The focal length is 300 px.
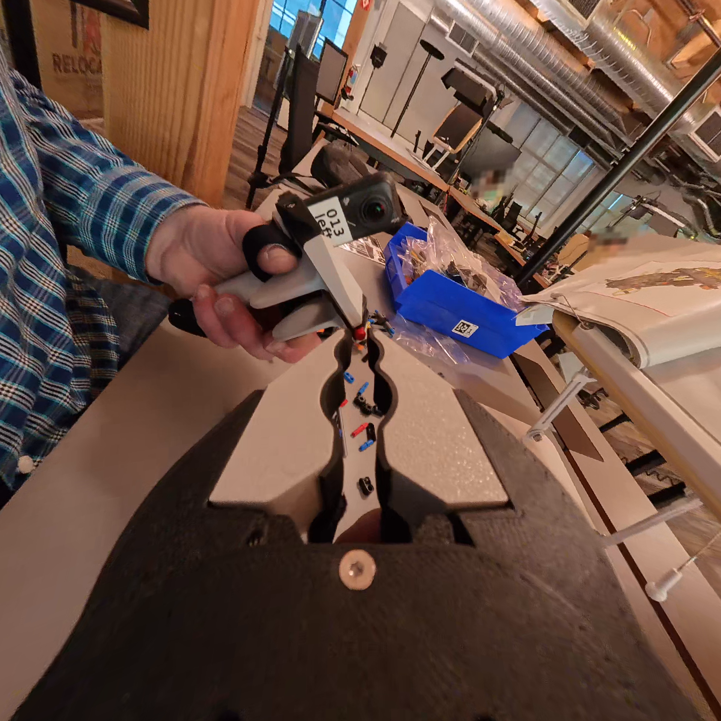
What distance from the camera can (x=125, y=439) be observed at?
0.21 metres

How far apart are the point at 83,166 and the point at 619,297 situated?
0.53m

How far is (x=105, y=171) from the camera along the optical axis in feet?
0.82

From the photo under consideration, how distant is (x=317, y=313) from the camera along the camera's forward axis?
0.654ft

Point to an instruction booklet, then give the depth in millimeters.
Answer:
(643, 296), 320 millimeters

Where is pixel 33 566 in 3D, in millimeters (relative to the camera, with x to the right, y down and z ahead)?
(-165, 104, 153)

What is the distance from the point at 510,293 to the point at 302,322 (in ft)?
1.80

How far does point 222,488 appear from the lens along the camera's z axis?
0.07 metres

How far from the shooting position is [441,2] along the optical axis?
487.5cm

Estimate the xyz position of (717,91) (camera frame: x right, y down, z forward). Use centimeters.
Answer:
(483.4, -364.4, 409.7)

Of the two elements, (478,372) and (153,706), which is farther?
(478,372)

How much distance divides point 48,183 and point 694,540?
3.32 meters

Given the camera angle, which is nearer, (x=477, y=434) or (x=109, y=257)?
(x=477, y=434)

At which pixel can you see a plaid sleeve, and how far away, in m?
(78,202), 0.244 m

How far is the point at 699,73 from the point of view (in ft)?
2.57

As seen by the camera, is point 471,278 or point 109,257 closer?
point 109,257

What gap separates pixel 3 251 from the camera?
0.581ft

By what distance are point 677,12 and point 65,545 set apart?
6.25 m

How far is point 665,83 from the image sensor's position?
11.873ft
